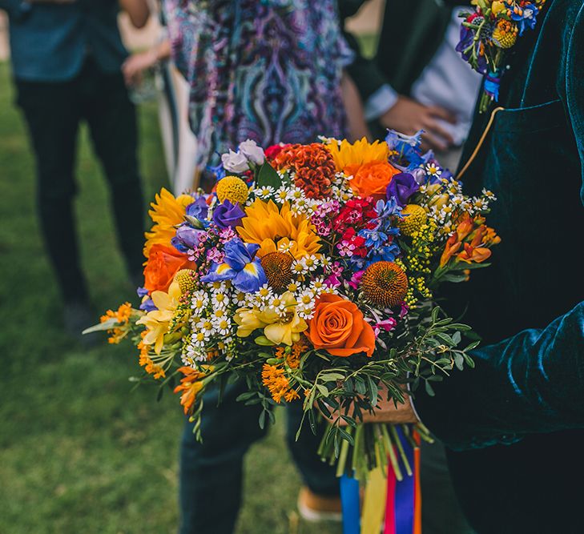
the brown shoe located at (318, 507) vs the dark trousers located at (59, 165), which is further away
dark trousers

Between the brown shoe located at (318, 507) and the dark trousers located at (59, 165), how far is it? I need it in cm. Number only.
136.0

